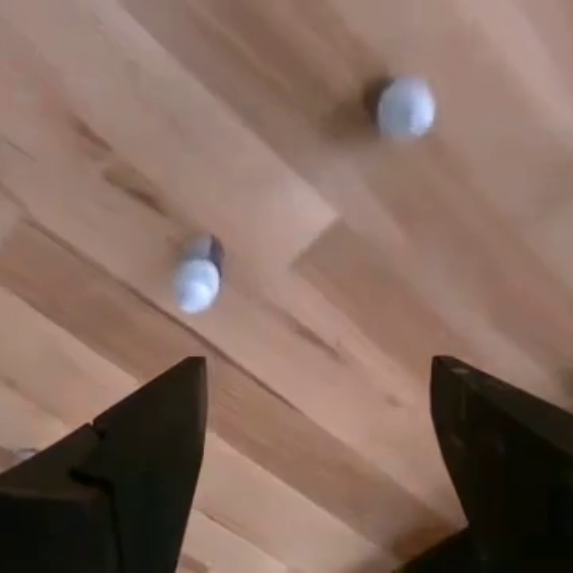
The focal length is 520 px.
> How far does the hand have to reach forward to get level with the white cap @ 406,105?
3.4 in
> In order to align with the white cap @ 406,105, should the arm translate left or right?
Right
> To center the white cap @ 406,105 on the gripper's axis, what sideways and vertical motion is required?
Right by 1.3 in, up by 2.1 in
